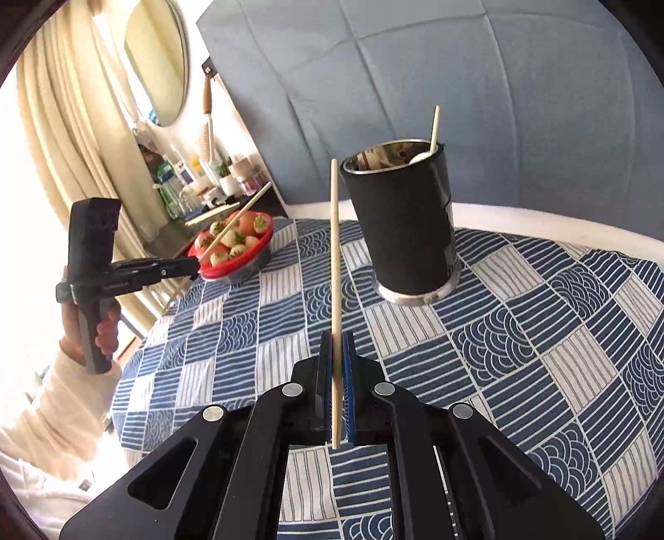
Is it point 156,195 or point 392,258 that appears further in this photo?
point 156,195

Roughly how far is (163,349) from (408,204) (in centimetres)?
46.6

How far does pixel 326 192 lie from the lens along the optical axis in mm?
563

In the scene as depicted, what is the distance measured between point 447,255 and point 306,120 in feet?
1.258

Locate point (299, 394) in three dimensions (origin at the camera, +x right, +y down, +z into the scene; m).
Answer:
(-0.010, 0.039, 0.078)

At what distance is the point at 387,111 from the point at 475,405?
411mm

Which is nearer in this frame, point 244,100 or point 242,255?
point 242,255

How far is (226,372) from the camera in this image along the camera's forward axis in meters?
0.304

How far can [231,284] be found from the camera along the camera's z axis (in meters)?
0.457

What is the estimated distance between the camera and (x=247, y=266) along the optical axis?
415 millimetres

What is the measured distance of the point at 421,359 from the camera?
0.231 m

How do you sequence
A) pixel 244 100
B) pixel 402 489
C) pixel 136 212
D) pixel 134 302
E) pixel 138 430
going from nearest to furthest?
pixel 402 489
pixel 138 430
pixel 244 100
pixel 136 212
pixel 134 302

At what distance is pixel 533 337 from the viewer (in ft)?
0.627

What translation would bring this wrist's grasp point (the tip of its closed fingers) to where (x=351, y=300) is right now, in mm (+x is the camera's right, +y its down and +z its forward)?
(25, -6, 198)

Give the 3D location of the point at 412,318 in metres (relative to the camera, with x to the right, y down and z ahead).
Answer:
(0.090, 0.047, 0.272)

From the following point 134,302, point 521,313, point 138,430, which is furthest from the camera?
point 134,302

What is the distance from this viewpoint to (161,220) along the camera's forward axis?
94.3 centimetres

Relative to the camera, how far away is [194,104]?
1.843 feet

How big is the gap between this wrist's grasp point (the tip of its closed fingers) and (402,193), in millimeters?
143

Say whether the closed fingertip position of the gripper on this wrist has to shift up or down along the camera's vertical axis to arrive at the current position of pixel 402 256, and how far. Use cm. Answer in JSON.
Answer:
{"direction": "up", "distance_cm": 5.7}

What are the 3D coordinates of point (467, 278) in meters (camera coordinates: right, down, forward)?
(0.167, 0.003, 0.282)

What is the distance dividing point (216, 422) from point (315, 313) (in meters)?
0.268

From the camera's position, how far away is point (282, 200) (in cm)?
69.0

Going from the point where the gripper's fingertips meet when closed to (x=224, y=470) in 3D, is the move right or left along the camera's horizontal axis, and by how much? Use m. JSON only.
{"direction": "left", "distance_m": 0.033}

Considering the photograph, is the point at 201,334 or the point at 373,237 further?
the point at 201,334

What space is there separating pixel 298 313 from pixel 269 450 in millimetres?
291

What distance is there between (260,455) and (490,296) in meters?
0.281
